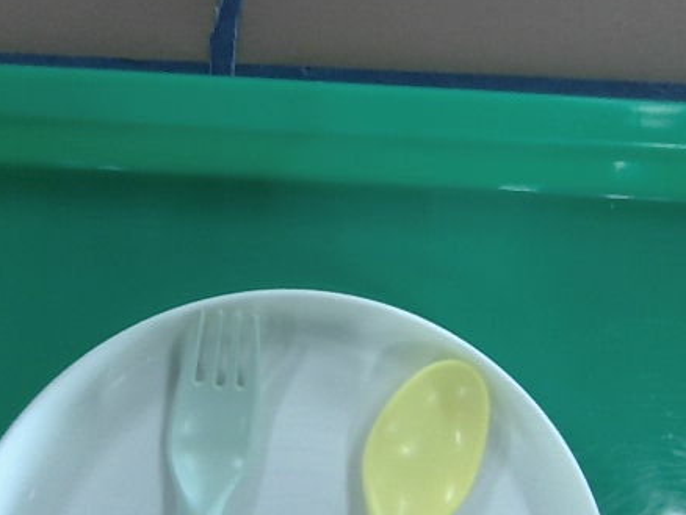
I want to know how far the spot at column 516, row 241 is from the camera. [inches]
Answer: 9.0 in
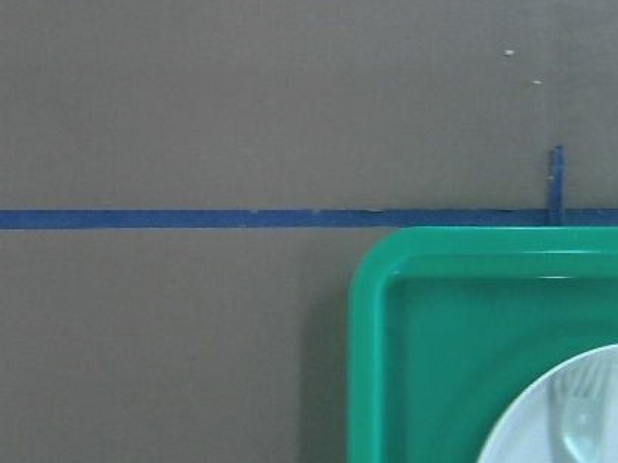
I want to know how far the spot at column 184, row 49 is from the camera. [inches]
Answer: 14.1 in
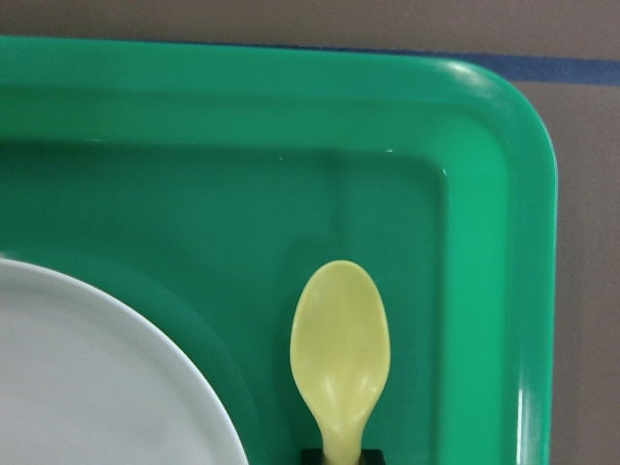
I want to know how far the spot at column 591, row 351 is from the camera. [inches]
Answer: 6.7 in
